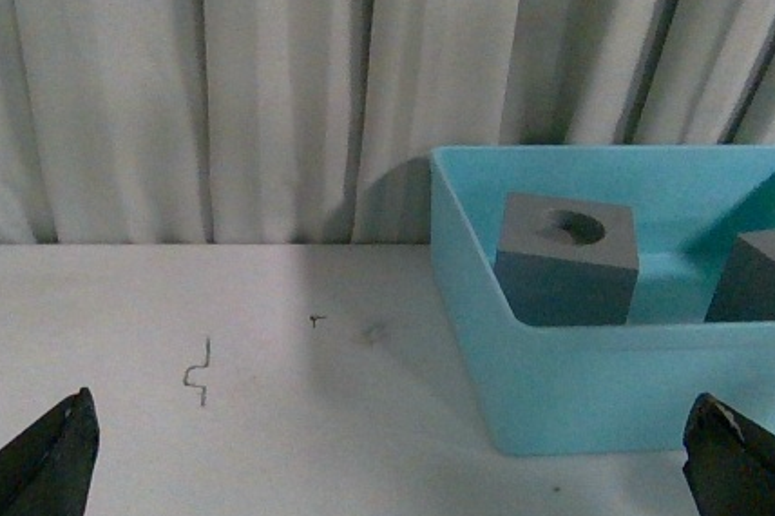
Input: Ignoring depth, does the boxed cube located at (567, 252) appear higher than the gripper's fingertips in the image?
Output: Yes.
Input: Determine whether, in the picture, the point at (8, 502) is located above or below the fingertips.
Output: Below.
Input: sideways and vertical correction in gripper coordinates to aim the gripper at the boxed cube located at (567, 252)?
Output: 15.8 cm to the right; 16.7 cm down.
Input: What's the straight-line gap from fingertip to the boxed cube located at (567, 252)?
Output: 40.0 cm.
